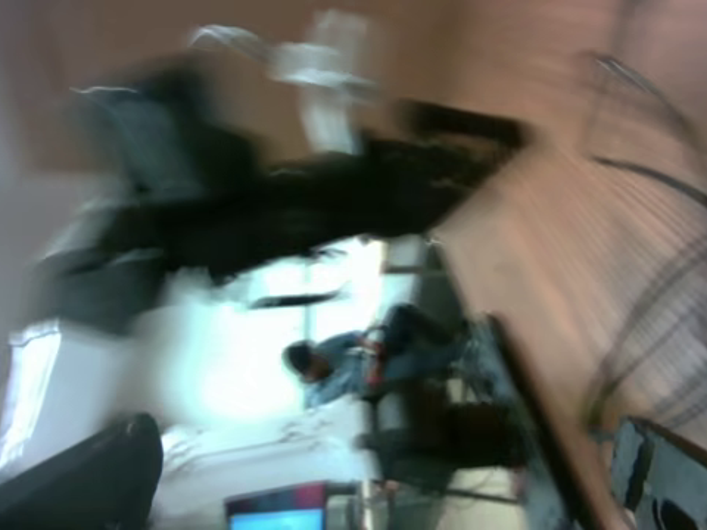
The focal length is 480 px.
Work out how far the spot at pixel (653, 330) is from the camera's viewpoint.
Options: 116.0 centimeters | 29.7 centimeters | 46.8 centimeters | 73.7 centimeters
29.7 centimeters
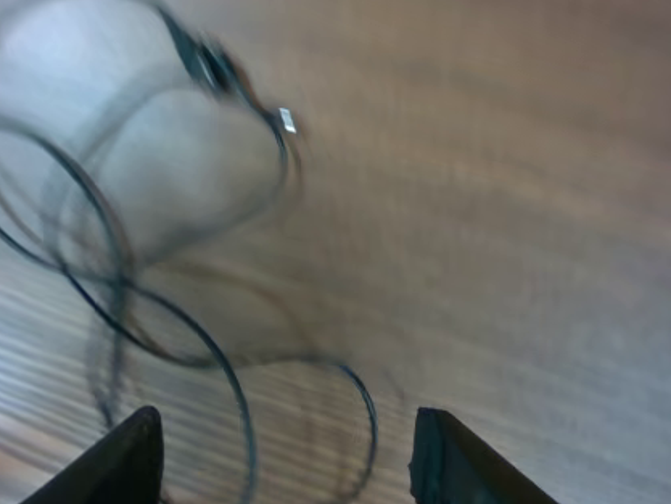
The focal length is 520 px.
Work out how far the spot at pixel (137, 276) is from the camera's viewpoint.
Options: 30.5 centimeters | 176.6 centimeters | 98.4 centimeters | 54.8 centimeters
30.5 centimeters
